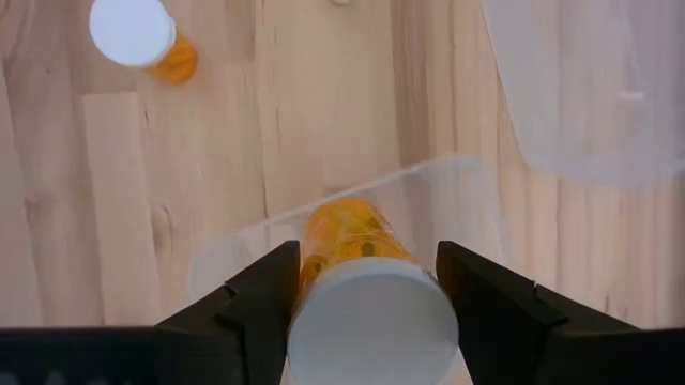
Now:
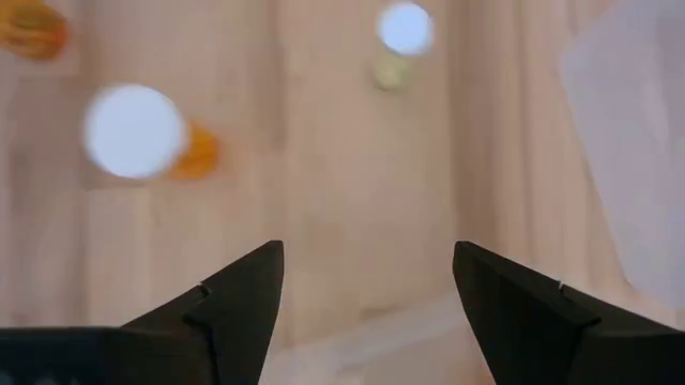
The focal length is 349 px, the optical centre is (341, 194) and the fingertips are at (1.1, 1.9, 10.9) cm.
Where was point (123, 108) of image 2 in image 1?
[119, 4]
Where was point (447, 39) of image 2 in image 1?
out of view
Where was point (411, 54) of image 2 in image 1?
out of view
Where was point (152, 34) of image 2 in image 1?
out of view
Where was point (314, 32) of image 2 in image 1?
out of view
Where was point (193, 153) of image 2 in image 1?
[174, 59]
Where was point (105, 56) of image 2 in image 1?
out of view
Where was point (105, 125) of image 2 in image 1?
[105, 19]
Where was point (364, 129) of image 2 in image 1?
[321, 41]
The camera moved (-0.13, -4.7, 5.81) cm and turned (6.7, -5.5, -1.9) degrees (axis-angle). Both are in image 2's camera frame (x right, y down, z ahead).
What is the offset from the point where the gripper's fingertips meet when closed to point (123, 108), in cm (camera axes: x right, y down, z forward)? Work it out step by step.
In image 1: (119, 4)
Lens distortion: small
With the camera's turn undone = (119, 4) rotated by (-6.7, 5.5, 1.9) degrees = (179, 56)
Disparity in x = 179 - 123 = 56 px
Pixels from centre = 179 - 341 = -162 px
Depth = (focal length * move right - pixels from centre * move ahead) / disparity = (349 * (-0.13) - (-162) * 5.81) / 56 = (-45.37 - (-941.22)) / 56 = 895.85 / 56 = 16.0 cm
Right of the camera = (x - centre x) * depth / focal length = (123 - 341) * 16.0 / 349 = -10.0 cm
Down from the camera = (y - centre y) * depth / focal length = (108 - 194) * 16.0 / 349 = -3.9 cm
Offset = (right, down, depth) - fingertips = (-10.0, -3.9, 16.0) - (1.1, 1.9, 10.9) = (-11.1, -5.8, 5.1) cm
Between the fingers? no
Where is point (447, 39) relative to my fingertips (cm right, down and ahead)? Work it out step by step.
In image 1: out of view, so can't triangulate
Estimated depth ~ 23.3 cm
Right of the camera ~ 7.2 cm
Down from the camera ~ -10.5 cm
Offset = (right, down, depth) - fingertips = (7.2, -10.5, 23.3) - (1.1, 1.9, 10.9) = (6.1, -12.4, 12.4) cm
Between the fingers? no
